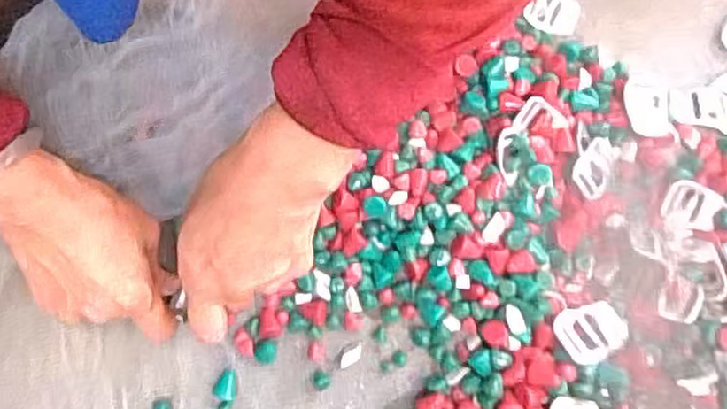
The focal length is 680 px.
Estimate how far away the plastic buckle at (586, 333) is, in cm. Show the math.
Endpoints: (564, 350), (615, 310)
Physical size ≈ 3.8 cm
Apparent size = √((615 - 564)² + (350 - 310)²) = 65 px
Depth = focal length × physical size / apparent size = 680 × 3.8 / 65 = 39.8 cm
